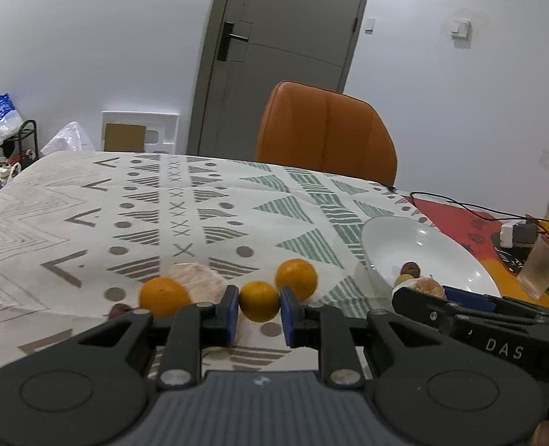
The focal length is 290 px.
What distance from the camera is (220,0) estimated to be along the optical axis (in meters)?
1.215

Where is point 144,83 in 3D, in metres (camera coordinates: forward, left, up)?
(1.362, 0.718, 0.783)

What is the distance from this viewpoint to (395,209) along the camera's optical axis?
495 millimetres

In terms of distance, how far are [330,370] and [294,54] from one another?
176.2 centimetres

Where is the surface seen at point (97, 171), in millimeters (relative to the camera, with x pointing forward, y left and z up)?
(374, 266, 78)

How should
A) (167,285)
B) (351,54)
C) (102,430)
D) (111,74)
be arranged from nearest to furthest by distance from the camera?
1. (102,430)
2. (167,285)
3. (111,74)
4. (351,54)

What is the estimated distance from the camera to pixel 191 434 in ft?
0.134

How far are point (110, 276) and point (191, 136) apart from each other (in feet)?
5.033

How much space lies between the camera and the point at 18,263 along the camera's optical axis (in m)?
0.187

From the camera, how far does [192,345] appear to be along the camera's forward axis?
2.88 inches

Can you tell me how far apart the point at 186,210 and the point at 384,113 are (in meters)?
1.320

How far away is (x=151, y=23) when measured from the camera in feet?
3.902

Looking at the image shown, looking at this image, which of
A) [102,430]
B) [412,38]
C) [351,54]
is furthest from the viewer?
[351,54]

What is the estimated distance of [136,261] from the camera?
23.8cm

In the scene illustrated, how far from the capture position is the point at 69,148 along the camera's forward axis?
3.921 ft

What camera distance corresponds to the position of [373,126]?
847 mm

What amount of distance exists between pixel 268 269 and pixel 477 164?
95.6 centimetres

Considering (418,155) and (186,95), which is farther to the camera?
(186,95)

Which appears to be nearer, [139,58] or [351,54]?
[139,58]

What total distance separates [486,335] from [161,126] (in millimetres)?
1697

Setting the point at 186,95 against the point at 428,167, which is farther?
the point at 186,95

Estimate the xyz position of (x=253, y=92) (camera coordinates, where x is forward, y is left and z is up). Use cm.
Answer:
(156.6, 11.7, 75.8)

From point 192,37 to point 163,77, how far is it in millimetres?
277
